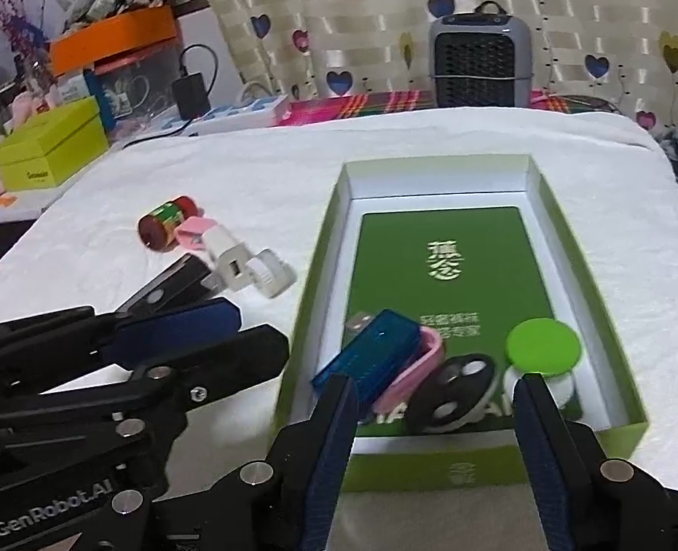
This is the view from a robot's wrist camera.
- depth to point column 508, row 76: 41.3 cm.
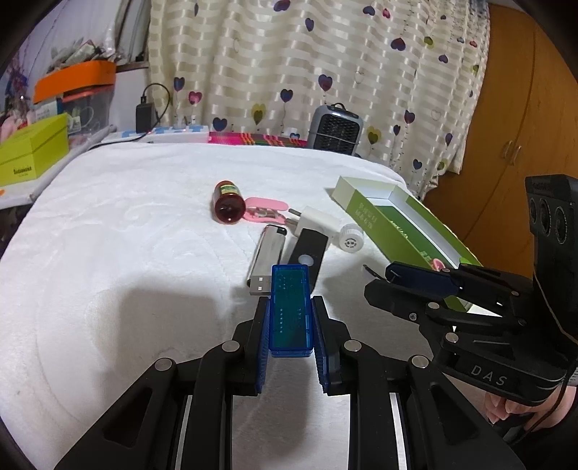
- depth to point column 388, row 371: 6.5 cm.
